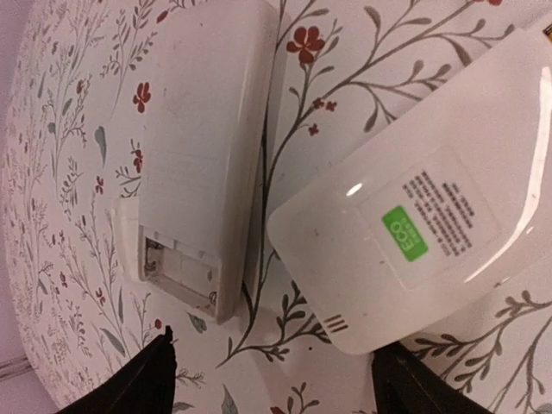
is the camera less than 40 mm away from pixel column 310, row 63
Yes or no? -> no
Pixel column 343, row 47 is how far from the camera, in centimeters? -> I'd estimate 9.3 cm.
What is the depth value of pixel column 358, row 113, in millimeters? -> Pixel column 358, row 113 sits about 93 mm away.
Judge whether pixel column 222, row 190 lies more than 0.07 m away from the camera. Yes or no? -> yes
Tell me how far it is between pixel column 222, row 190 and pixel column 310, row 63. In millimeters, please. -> Roughly 56 mm.
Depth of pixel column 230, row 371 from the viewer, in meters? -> It's about 0.130 m away.
